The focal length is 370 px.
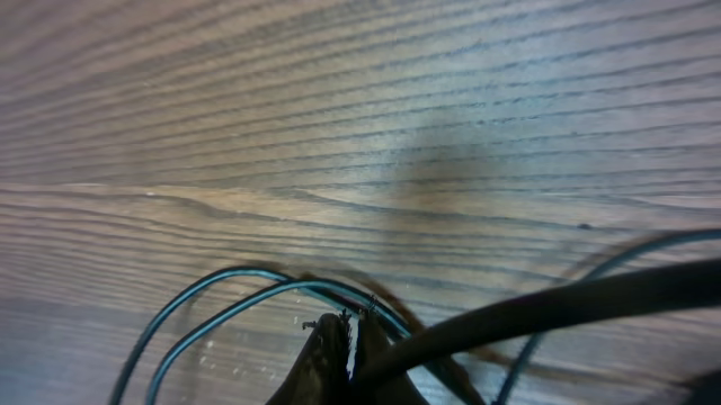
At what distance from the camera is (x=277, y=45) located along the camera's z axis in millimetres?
174

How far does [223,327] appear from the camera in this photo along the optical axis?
193 millimetres

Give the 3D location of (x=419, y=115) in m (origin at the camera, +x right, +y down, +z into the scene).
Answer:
(0.027, -0.037, 0.161)

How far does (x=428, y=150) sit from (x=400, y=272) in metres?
0.057

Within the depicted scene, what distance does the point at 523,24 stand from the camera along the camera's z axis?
0.148 meters

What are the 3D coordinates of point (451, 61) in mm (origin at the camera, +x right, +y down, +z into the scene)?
(40, -60, 156)

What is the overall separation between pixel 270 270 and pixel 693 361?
0.181m

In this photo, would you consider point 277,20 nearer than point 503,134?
No

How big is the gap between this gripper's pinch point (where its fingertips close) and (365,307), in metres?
0.079

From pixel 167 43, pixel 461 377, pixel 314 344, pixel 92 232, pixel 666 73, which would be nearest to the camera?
pixel 314 344

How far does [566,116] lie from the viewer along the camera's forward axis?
0.148m

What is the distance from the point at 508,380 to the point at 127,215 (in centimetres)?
21.1

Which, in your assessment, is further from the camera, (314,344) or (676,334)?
(676,334)

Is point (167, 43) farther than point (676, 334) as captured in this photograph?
Yes

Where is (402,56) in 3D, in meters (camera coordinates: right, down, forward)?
(0.020, -0.063, 0.161)

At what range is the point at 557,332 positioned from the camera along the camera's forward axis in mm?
154

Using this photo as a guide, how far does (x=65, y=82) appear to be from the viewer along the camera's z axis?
207 mm

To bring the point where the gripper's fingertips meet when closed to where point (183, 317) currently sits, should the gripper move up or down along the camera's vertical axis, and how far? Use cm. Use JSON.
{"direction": "down", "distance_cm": 2.9}

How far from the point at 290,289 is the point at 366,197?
61mm

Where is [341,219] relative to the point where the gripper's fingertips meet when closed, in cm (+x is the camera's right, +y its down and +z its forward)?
(-0.7, -2.6, 7.8)

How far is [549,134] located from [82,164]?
24.4cm

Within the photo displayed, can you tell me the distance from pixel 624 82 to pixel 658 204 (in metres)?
0.049

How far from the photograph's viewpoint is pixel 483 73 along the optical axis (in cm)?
15.3

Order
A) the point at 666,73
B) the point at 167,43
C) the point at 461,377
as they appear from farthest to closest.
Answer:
the point at 167,43 → the point at 461,377 → the point at 666,73

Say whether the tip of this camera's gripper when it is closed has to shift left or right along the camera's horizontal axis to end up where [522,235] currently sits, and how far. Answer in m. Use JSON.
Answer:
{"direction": "right", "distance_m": 0.070}

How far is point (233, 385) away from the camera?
194 millimetres

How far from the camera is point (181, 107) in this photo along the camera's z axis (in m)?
0.190
